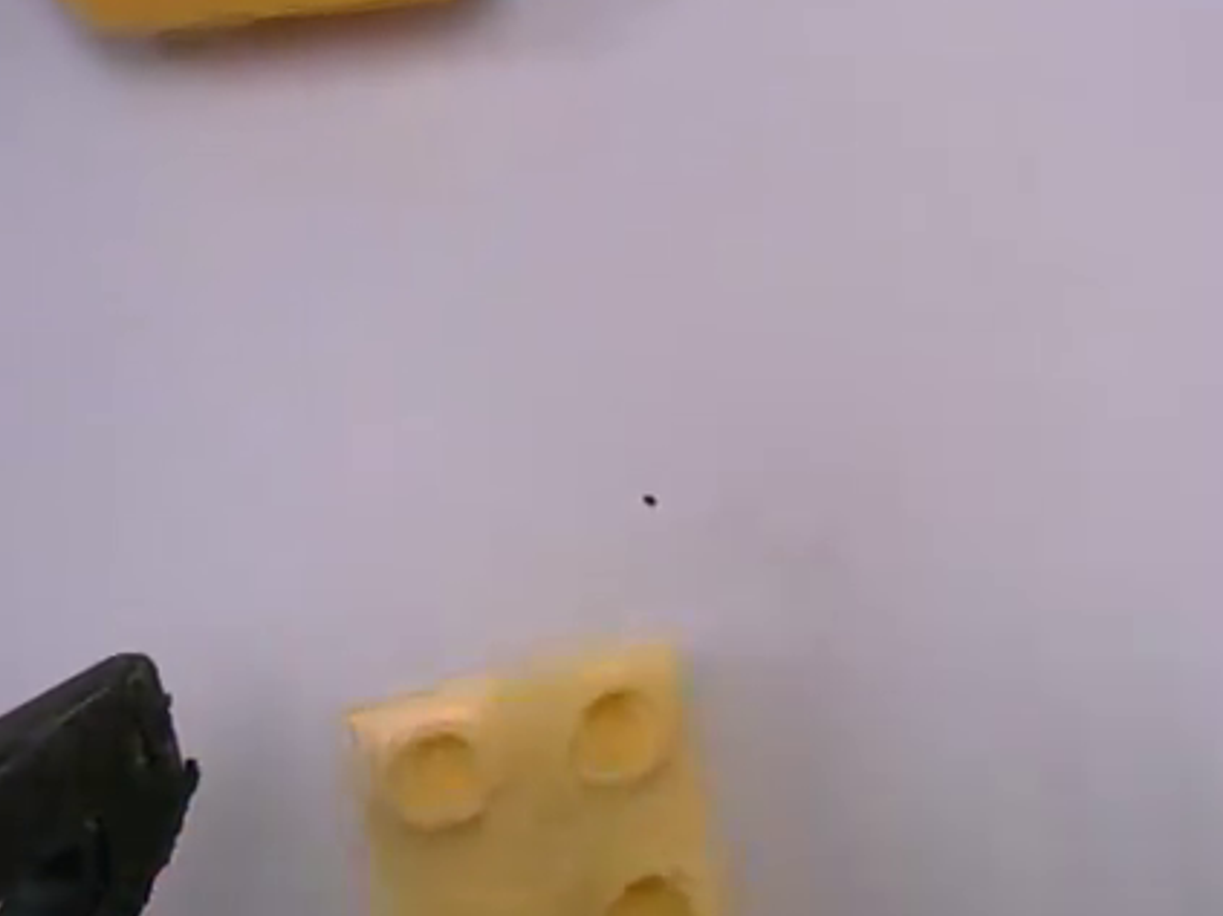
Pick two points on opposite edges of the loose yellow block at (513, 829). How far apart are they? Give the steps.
Actual size ≈ 3.1 cm
Opposite edges: (368, 849), (706, 804)
Size in pixels = √((706 − 368)² + (849 − 804)²) = 341 px
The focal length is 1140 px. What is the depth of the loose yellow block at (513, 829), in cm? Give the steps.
Distance = focal length × actual size ÷ size in pixels = 1140 × 3.1 ÷ 341 = 10.4 cm
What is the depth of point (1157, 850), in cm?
13.1
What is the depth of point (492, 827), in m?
0.10
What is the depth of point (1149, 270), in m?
0.16
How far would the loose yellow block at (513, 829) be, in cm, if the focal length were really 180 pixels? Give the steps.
Distance = focal length × actual size ÷ size in pixels = 180 × 3.1 ÷ 341 = 1.6 cm
